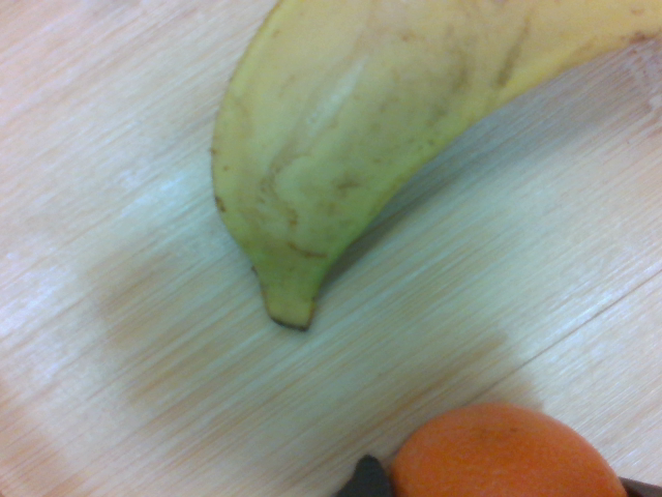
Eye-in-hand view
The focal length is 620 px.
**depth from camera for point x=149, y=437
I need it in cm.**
It's about 13.7 centimeters away.

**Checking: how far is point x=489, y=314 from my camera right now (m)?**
Close to 0.141 meters.

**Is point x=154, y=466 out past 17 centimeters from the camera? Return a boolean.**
False

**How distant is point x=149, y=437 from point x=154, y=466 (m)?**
It's about 0.007 meters.

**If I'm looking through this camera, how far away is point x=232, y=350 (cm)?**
About 13.7 centimeters.

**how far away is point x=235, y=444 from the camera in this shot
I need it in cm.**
Close to 13.9 centimeters.

